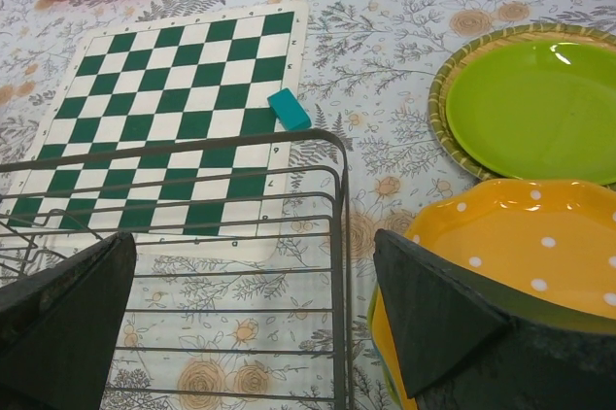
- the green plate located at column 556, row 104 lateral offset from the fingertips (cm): right by 24.8
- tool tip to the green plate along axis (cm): 19.1
